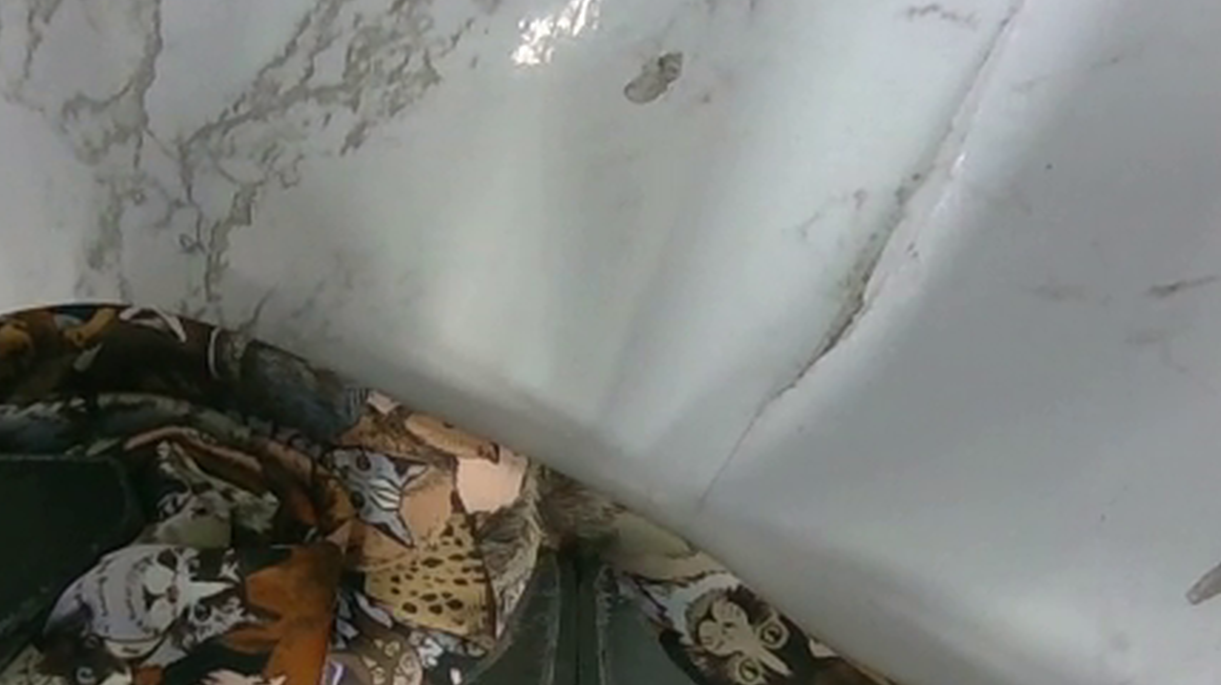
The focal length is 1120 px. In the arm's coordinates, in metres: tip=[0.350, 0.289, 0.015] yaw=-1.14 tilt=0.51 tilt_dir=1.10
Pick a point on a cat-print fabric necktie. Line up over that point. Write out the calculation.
Cat-print fabric necktie: pixel (343, 546)
Going straight down, the gripper lands at: (593, 569)
Offset right in the picture ≈ -0.032 m
Offset up in the picture ≈ 0.004 m
Picture right, in the arm's axes = (cos(yaw), sin(yaw)) = (cos(-1.14), sin(-1.14)) = (0.418, -0.909)
Picture up, in the arm's axes = (-sin(yaw), cos(yaw)) = (0.909, 0.418)
Move = offset right × picture right + offset up × picture up = -0.032 × (0.418, -0.909) + 0.004 × (0.909, 0.418) = (-0.010, 0.031) m
Goal = tip + move = (0.350, 0.289) + (-0.010, 0.031) = (0.340, 0.320) m
Distance to move = √((-0.010)² + 0.031²) = 0.033 m
Already lined up (within 0.02 m)? 0.033 ≥ 0.02, so no
